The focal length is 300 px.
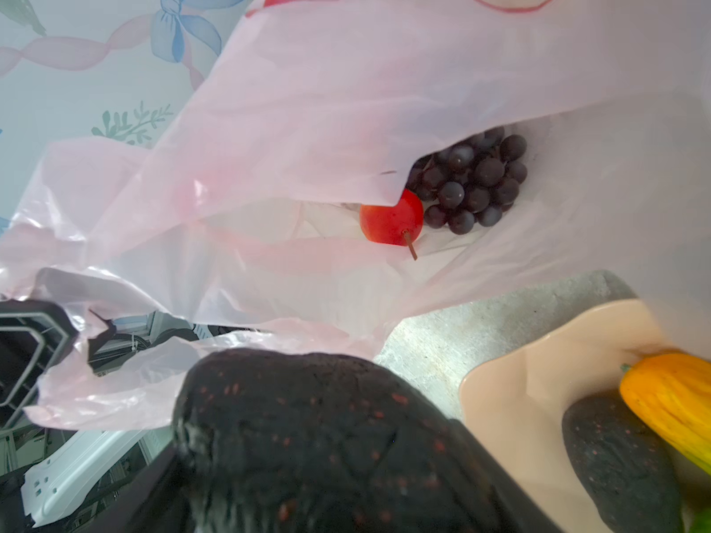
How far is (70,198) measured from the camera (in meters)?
0.09

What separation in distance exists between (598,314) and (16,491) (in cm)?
60.6

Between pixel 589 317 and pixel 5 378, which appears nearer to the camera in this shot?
pixel 5 378

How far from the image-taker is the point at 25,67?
0.32m

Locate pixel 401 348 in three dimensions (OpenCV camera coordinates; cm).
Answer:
(4.6, 8.1, 32.4)

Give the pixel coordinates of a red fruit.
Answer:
[389,219]

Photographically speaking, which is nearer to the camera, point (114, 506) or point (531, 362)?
point (114, 506)

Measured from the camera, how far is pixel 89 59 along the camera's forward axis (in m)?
0.37

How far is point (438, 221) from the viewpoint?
0.24 m

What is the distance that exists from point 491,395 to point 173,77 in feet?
1.93

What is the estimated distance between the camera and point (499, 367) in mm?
221

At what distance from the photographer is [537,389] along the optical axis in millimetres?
239

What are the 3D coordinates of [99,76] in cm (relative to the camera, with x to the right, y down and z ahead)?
(-36.1, -25.2, 38.3)

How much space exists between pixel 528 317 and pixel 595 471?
99 mm

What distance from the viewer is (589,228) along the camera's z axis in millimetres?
239

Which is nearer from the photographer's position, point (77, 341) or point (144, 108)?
point (77, 341)

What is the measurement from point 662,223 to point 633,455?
0.14 m

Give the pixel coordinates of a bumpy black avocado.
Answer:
[311,438]

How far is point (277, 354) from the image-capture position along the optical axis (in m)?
0.09
